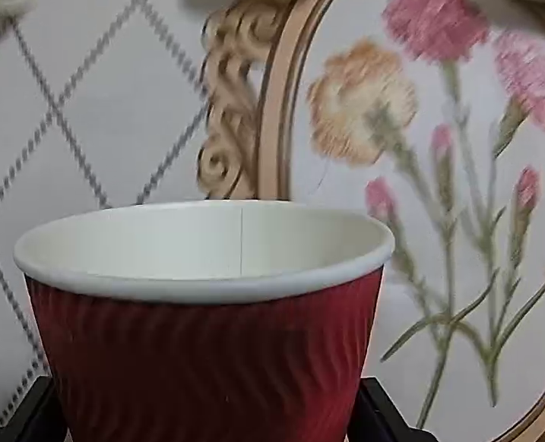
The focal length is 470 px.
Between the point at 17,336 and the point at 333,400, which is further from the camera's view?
the point at 17,336

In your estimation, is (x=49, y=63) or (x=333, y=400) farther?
(x=49, y=63)

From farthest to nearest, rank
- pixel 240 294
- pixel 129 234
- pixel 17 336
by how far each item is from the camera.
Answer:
1. pixel 17 336
2. pixel 129 234
3. pixel 240 294

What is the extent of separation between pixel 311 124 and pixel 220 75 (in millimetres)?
43

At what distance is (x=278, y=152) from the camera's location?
186 mm

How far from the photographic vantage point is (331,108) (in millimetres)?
188

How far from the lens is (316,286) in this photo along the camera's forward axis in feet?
0.24

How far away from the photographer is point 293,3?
193mm

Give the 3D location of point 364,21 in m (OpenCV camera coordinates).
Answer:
(0.043, -0.088, 0.192)

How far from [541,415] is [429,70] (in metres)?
0.16

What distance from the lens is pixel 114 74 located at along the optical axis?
0.19 metres

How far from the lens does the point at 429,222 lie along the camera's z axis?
18.2cm

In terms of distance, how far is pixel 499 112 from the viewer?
7.39 inches

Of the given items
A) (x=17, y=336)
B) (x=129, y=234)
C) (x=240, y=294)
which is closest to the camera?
(x=240, y=294)

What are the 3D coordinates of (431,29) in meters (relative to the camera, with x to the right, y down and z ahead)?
(0.074, -0.086, 0.192)

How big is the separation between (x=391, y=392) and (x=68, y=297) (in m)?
0.14

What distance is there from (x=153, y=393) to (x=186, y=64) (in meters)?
0.15

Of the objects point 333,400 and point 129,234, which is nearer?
point 333,400

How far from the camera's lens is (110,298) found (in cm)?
6.9

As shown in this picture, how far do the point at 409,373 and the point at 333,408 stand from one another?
0.10 meters

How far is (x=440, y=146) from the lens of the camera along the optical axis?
0.19 metres

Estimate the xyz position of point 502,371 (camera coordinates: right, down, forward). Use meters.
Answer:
(0.100, 0.061, 0.176)

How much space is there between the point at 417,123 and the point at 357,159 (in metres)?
0.03
